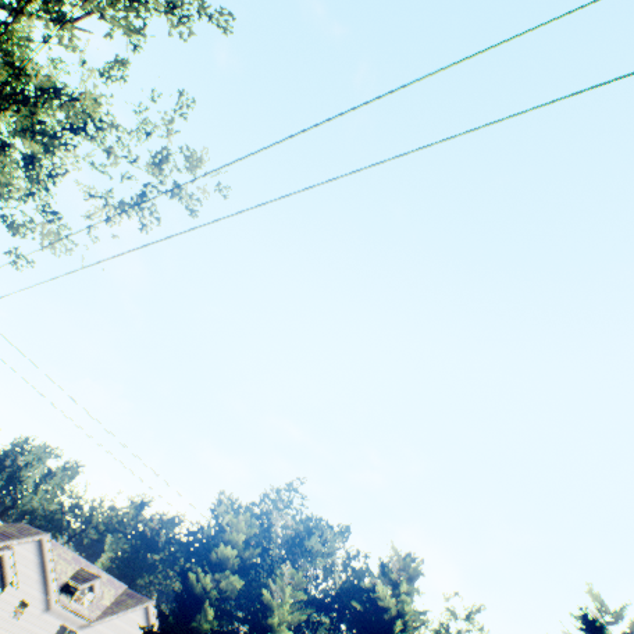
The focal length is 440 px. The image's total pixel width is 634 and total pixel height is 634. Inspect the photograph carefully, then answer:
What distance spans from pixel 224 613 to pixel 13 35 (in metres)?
21.7

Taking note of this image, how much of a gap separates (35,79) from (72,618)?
4669 centimetres

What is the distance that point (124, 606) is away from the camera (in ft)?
144

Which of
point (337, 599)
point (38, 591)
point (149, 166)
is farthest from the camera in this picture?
point (38, 591)

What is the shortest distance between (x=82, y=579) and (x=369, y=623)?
1597 inches

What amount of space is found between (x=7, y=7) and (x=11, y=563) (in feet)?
134

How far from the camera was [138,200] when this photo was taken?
1876 centimetres

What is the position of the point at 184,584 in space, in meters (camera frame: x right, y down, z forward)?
(-6.01, 12.09, 18.54)

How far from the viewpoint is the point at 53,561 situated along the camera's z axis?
3847cm

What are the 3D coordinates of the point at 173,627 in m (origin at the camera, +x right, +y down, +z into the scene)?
(-5.92, 12.76, 16.66)

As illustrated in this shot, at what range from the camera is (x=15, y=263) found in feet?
54.0

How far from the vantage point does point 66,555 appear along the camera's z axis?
43.6 metres

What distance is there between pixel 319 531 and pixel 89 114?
20413mm

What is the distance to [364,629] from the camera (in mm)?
13815

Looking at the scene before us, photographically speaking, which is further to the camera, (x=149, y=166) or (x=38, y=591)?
(x=38, y=591)

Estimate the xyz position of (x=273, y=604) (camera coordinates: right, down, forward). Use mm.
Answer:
(-1740, 11236, 16062)

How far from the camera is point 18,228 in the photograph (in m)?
15.8

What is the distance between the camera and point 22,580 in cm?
3663

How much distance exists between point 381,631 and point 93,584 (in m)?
40.4

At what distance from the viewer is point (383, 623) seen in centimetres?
1416

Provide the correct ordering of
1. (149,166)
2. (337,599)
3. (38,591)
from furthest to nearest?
(38,591) → (337,599) → (149,166)
